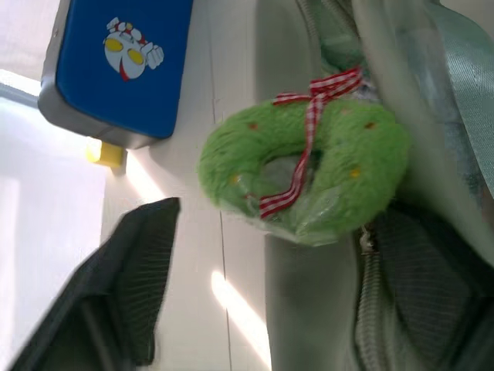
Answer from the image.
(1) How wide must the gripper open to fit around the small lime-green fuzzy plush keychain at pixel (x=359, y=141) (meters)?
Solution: Around 0.055 m across.
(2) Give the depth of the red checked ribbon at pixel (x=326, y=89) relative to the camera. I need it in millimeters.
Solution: About 91 mm.
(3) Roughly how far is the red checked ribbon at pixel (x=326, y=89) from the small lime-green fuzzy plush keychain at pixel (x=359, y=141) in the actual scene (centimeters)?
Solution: About 2.2 cm apart.
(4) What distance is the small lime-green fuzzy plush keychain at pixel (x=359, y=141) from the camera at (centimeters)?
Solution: About 7.8 cm.
